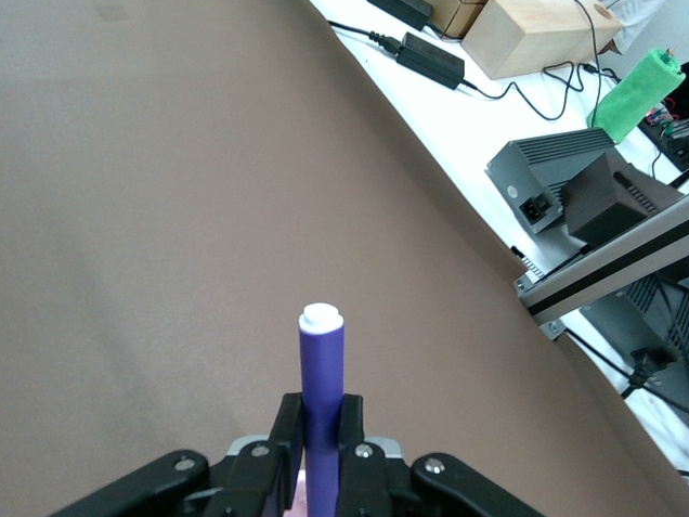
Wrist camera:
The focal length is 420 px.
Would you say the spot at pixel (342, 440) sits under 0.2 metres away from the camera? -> Yes.
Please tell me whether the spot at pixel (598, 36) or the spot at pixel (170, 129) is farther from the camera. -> The more distant is the spot at pixel (598, 36).
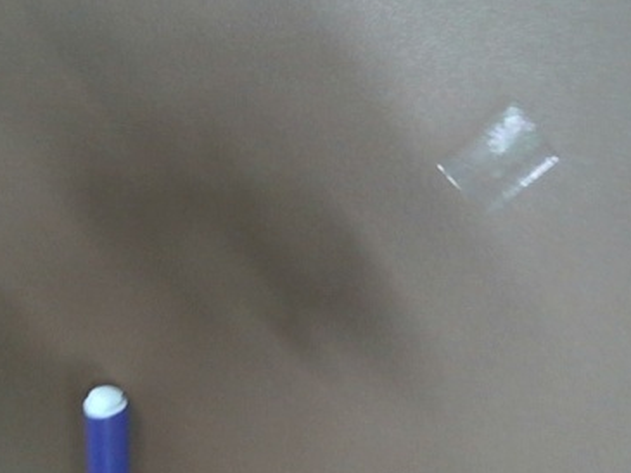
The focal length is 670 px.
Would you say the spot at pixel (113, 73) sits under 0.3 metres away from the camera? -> Yes.
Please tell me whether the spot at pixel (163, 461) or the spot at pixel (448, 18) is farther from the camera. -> The more distant is the spot at pixel (163, 461).
